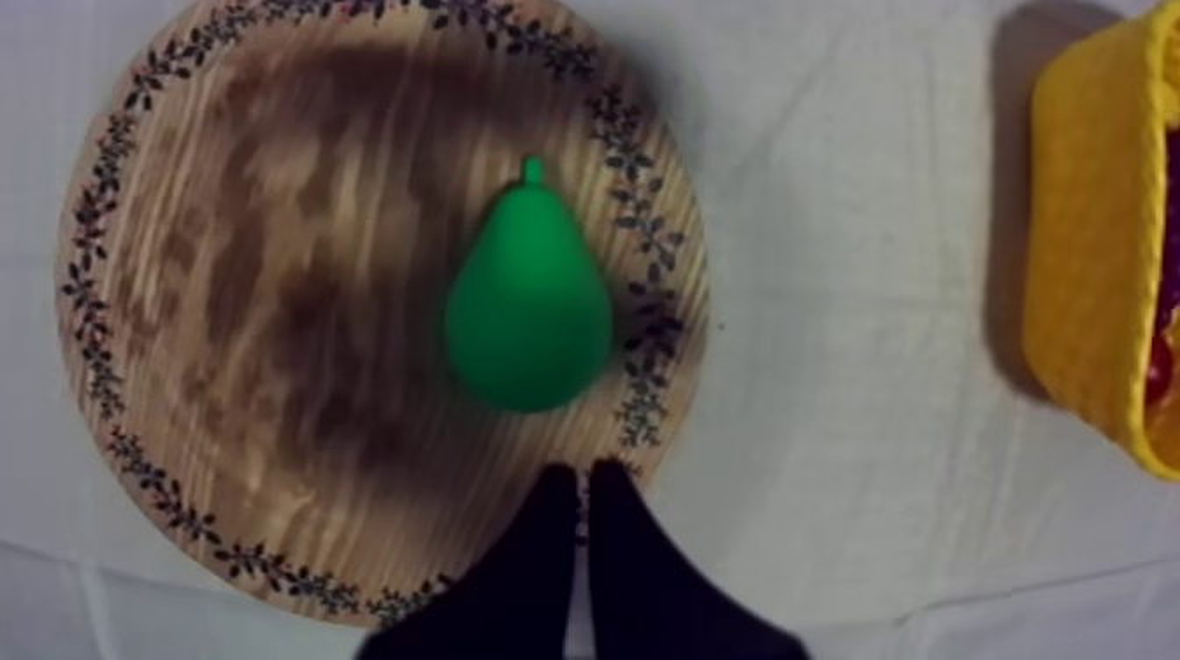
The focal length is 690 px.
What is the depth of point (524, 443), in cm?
28.4
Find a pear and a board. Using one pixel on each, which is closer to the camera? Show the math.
Pear: at (525, 320), depth ≈ 22.6 cm
Board: at (229, 299), depth ≈ 26.4 cm
Depths: 22.6 < 26.4
Closer to the camera: pear
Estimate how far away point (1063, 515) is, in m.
0.335
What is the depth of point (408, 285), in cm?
27.2
